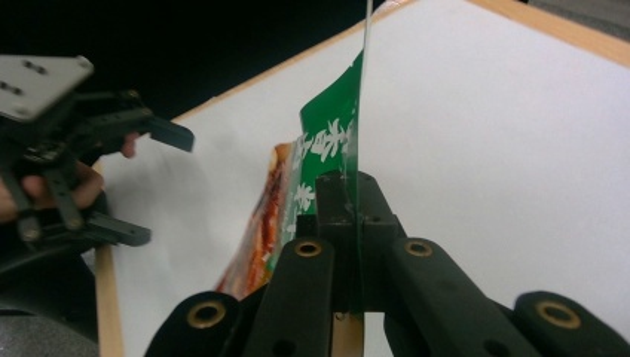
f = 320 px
Judging by eye, the spot at pixel 370,280 is 8.0 centimeters from the camera.
From the camera's viewpoint, the farther of the spot at pixel 584,143 and the spot at pixel 199,161 is the spot at pixel 199,161.
The spot at pixel 290,91 lies at roughly 38.7 centimeters from the camera.
